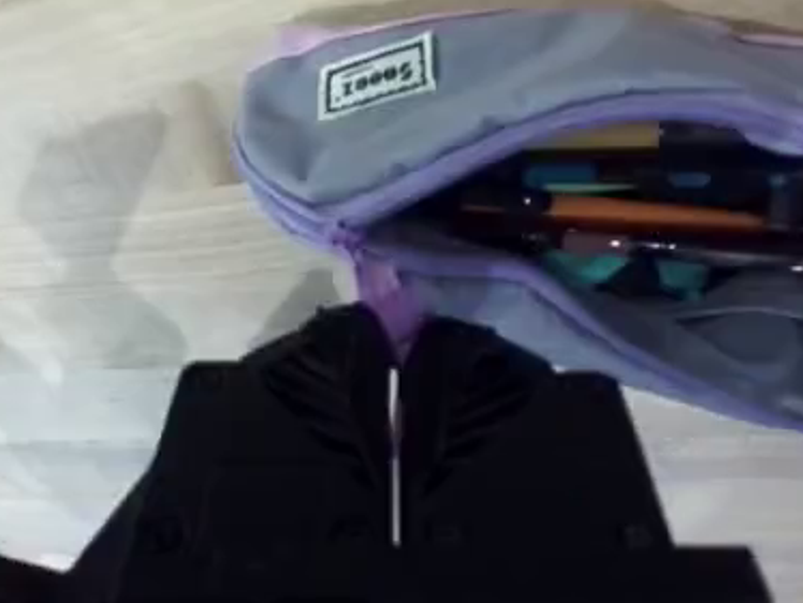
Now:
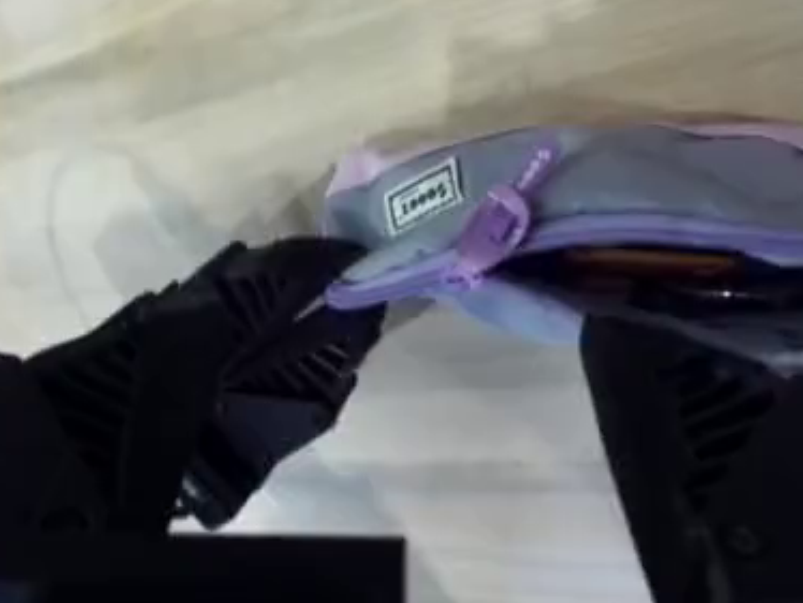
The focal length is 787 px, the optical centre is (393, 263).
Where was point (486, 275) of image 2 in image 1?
moved
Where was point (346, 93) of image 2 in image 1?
out of view
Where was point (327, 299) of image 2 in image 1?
moved
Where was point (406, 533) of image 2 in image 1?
hidden
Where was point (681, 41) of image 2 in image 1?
out of view
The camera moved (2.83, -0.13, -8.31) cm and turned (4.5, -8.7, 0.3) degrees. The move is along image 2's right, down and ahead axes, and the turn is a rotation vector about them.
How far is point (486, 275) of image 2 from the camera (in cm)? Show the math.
In image 1: it moved, so can't triangulate
Estimated depth ≈ 28.8 cm
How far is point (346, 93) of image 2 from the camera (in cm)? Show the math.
In image 1: out of view, so can't triangulate
Estimated depth ≈ 38.9 cm
